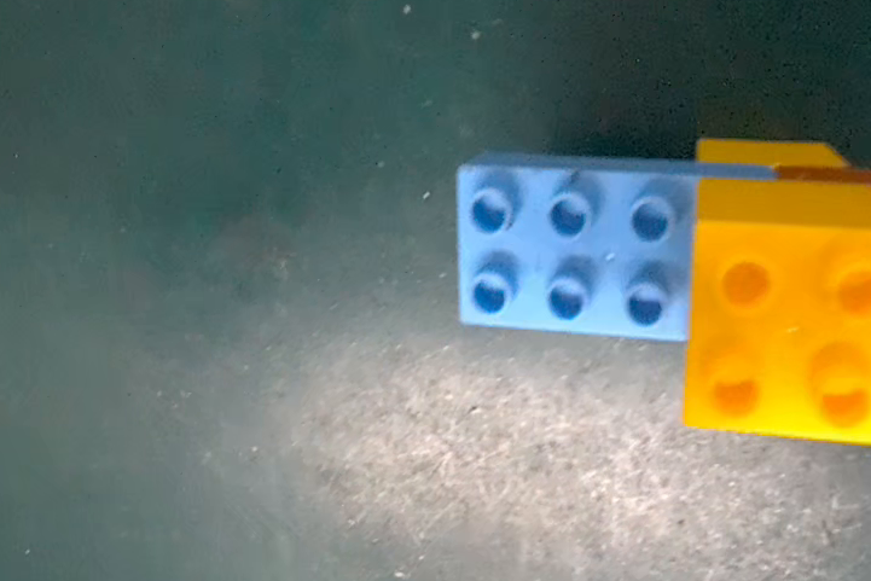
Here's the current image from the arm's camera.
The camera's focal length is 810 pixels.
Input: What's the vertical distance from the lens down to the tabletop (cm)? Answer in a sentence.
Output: The camera is 22.2 cm above the tabletop.
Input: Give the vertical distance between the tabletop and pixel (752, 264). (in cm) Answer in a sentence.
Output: Relative to the tabletop, the height of pixel (752, 264) is 9.6 cm.
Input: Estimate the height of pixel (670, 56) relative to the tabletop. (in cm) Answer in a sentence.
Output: Measured up from the tabletop, pixel (670, 56) is at 0.0 cm.
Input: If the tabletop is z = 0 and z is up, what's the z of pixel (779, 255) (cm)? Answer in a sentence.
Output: Pixel (779, 255) is 9.8 cm above the tabletop.
